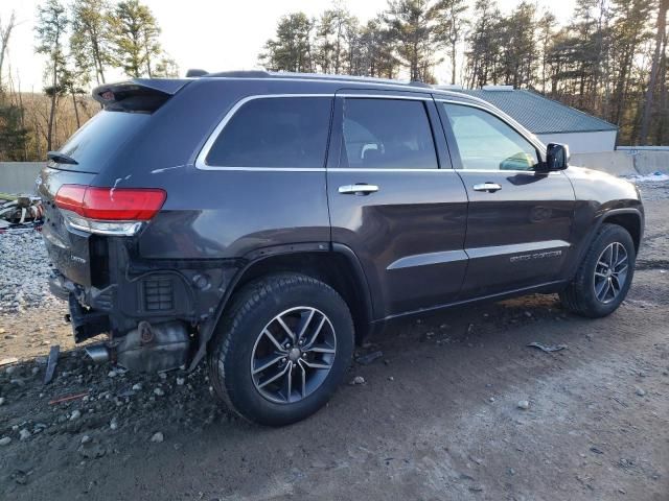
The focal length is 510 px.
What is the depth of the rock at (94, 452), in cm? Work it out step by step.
Opposite edges: (79, 451), (105, 451)
True size ≈ 14.6 cm
Size in pixels = 105 - 79 = 26 px
Distance from the camera = focal length · true size / size in pixels = 510 · 14.6 / 26 = 286.4 cm
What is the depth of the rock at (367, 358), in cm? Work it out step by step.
Opposite edges: (356, 362), (383, 354)
True size ≈ 21.7 cm
Size in pixels = √((383 - 356)² + (362 - 354)²) = 28 px
Distance from the camera = focal length · true size / size in pixels = 510 · 21.7 / 28 = 395.2 cm
